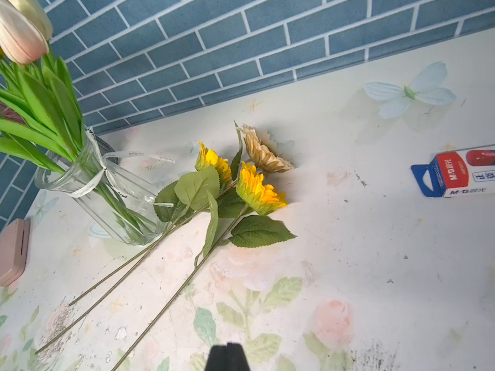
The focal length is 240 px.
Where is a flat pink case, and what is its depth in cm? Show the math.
Pixel: (12, 253)
Endpoints: (6, 286), (18, 218)
Size in the image = sqrt((18 - 6)^2 + (286 - 218)^2) = 69 px
Real size: about 15.9 cm
Distance = focal length * real size / size in the image = 240 * 15.9 / 69 = 55.3 cm
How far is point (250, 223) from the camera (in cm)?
36.1
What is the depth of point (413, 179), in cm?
30.9
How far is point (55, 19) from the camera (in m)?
0.477
